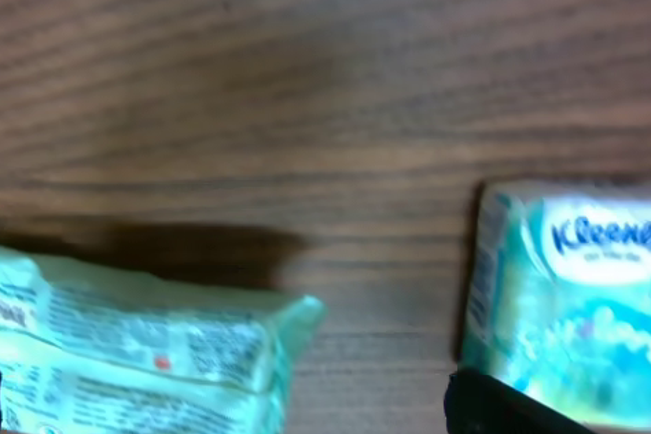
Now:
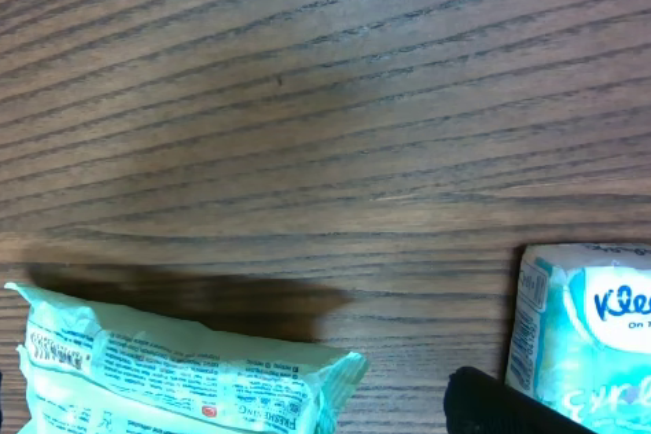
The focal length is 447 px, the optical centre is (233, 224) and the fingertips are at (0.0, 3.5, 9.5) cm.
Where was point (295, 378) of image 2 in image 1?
[250, 325]
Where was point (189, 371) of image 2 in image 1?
[138, 322]
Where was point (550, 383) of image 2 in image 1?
[506, 320]
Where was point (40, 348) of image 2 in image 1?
out of view
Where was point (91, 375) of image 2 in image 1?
[36, 331]
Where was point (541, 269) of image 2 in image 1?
[500, 204]
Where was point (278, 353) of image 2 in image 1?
[231, 301]
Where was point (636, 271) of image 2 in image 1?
[594, 201]
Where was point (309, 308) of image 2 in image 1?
[264, 254]
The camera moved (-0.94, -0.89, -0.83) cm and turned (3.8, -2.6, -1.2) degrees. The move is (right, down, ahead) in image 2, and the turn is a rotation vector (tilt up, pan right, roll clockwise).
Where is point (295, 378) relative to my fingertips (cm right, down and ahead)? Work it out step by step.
Same point in image 1: (250, 325)
Lens distortion: small
Corrected for the turn = (250, 325) rotated by (-3.8, 2.6, 1.2) degrees = (268, 358)
Disparity in x = 268 - 295 = -27 px
Pixels from centre = 268 - 233 = 35 px
Depth = (focal length * move right - pixels from centre * move ahead) / disparity = (447 * (-0.94) - 35 * (-0.83)) / (-27) = (-420.18 - (-29.05)) / (-27) = -391.13 / (-27) = 14.5 cm
Right of the camera = (x - centre x) * depth / focal length = (295 - 233) * 14.5 / 447 = 2.0 cm
Down from the camera = (y - centre y) * depth / focal length = (378 - 224) * 14.5 / 447 = 5.0 cm
Offset = (right, down, depth) - fingertips = (2.0, 5.0, 14.5) - (0.0, 3.5, 9.5) = (2.0, 1.5, 5.0) cm
If I closed now, would that point be between the fingertips? no
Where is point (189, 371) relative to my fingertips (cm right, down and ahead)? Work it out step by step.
Same point in image 1: (138, 322)
Lens distortion: small
Corrected for the turn = (138, 322) rotated by (-3.8, 2.6, 1.2) degrees = (155, 351)
Disparity in x = 155 - 189 = -34 px
Pixels from centre = 155 - 233 = -78 px
Depth = (focal length * move right - pixels from centre * move ahead) / disparity = (447 * (-0.94) - (-78) * (-0.83)) / (-34) = (-420.18 - 64.74) / (-34) = -484.92 / (-34) = 14.3 cm
Right of the camera = (x - centre x) * depth / focal length = (189 - 233) * 14.3 / 447 = -1.4 cm
Down from the camera = (y - centre y) * depth / focal length = (371 - 224) * 14.3 / 447 = 4.7 cm
Offset = (right, down, depth) - fingertips = (-1.4, 4.7, 14.3) - (0.0, 3.5, 9.5) = (-1.4, 1.2, 4.8) cm
If I closed now, would that point be between the fingertips? no
